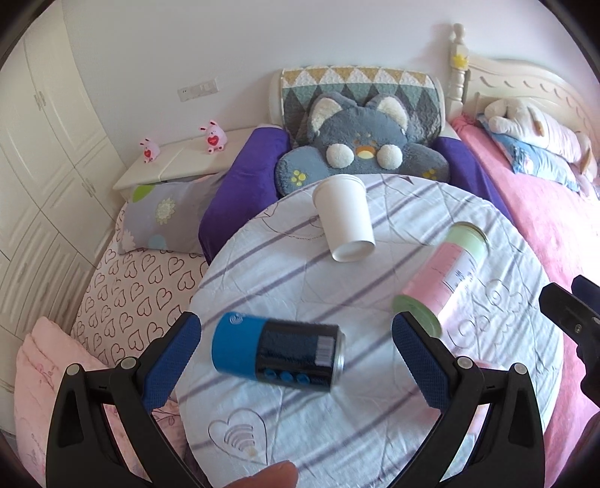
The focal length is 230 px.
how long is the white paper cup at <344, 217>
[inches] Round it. 4 inches.
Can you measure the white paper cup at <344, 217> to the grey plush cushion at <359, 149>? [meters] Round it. 0.58 meters.
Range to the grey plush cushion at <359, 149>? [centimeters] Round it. 72 centimeters.
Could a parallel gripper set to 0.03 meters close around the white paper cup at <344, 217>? No.
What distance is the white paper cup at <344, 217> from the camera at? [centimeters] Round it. 25 centimeters.
